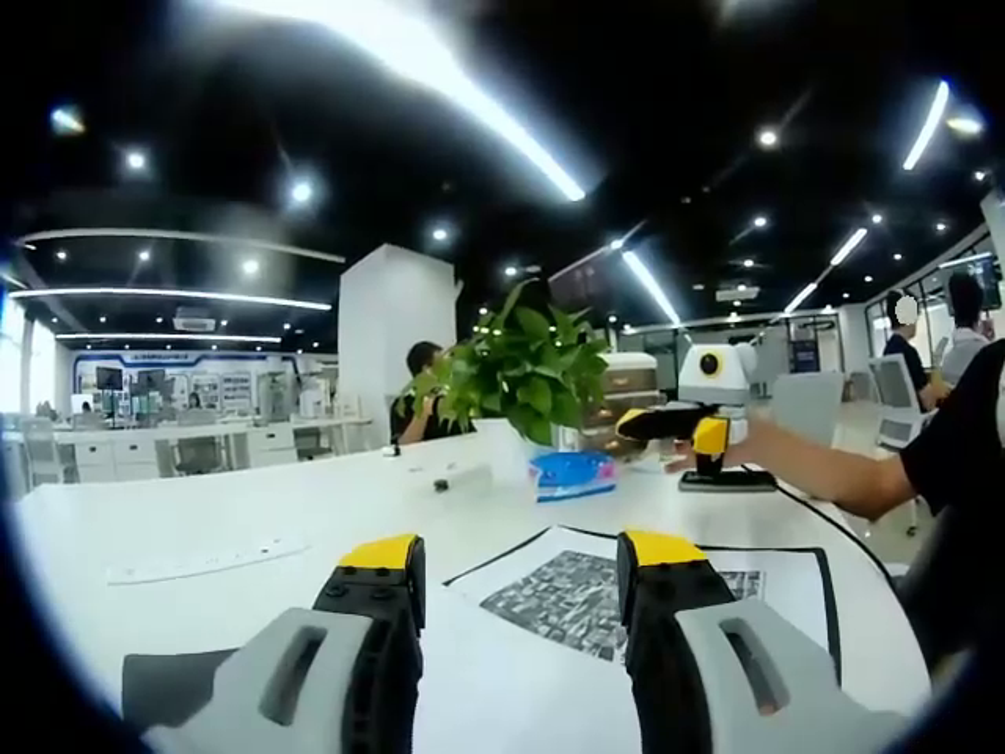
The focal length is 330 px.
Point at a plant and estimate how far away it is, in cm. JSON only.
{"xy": [528, 369], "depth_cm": 49.5}
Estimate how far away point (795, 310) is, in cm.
409.1
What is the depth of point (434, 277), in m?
3.704
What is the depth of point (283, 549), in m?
0.288
